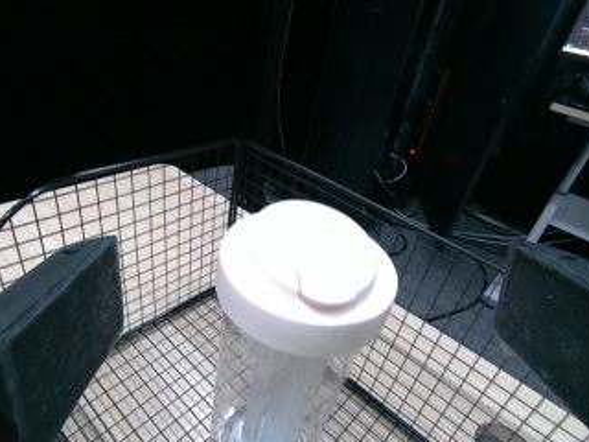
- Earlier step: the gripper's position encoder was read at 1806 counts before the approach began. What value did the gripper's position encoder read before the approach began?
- The gripper's position encoder read 1806 counts.
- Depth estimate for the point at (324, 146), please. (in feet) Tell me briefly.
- Approximately 5.5 feet.
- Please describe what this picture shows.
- The picture shows a clear container with a white lid standing between two dark gripper fingers, with a black wire basket around it, a pale wood-look surface beneath, and dark equipment and cables in the background.
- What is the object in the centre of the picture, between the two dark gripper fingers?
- It is a clear container with a white lid.
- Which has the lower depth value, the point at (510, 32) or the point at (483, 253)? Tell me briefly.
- The point at (510, 32) sits closer.
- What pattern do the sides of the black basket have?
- A wire grid
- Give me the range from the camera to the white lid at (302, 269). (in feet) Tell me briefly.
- It's roughly 0.5 feet from the lens.
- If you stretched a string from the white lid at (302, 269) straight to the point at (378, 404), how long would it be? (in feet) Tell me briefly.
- About 0.7 feet, straight-line.
